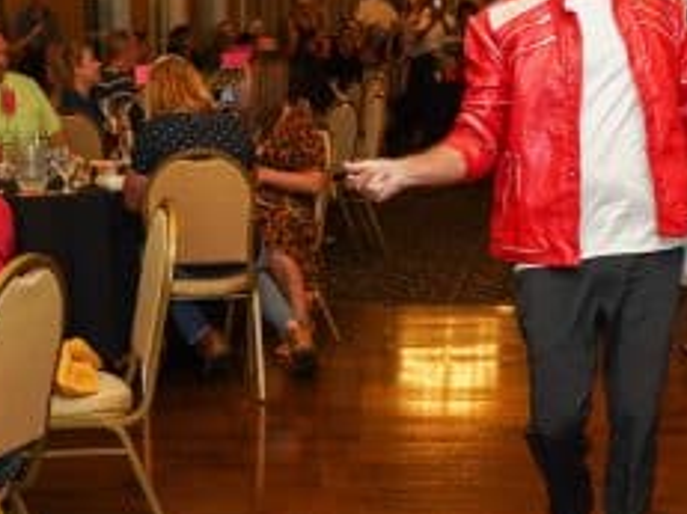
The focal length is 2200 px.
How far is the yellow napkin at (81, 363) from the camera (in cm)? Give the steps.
Endpoints: (78, 337), (78, 397)
Physical span ≈ 14.2 cm
Span in the image = 397 - 337 = 60 px
Depth = focal length × physical span / span in the image = 2200 × 14.2 / 60 = 520.7 cm
